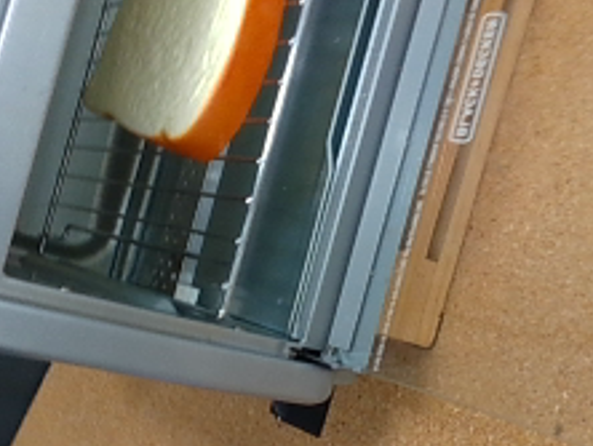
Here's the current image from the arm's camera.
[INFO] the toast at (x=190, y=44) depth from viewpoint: 15.0 inches
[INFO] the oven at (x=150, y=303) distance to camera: 14.6 inches
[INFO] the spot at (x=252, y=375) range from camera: 14.0 inches
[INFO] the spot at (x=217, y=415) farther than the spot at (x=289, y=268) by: 5.5 inches
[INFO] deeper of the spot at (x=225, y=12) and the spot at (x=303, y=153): the spot at (x=303, y=153)
